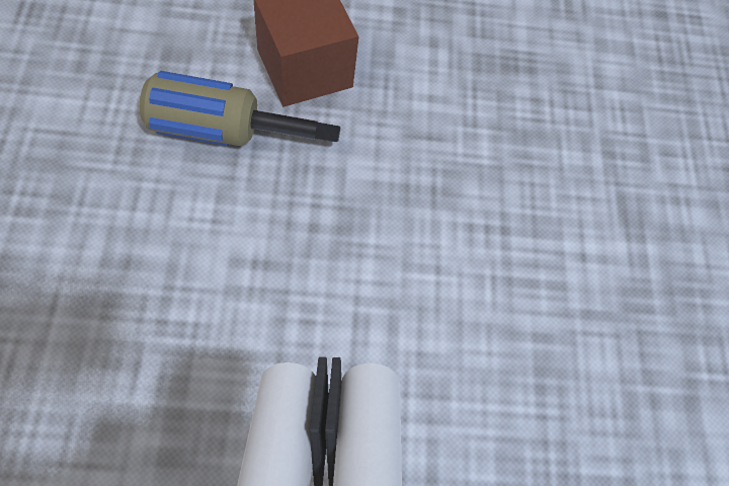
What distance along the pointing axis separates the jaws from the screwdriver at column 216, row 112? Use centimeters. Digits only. 16.8
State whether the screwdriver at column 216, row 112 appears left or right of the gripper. left
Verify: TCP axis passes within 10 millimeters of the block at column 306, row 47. no
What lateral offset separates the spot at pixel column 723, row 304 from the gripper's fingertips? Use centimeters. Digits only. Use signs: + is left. -15.4
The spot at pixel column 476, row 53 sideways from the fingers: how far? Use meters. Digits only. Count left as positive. -0.054
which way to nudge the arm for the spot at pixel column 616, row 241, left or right right
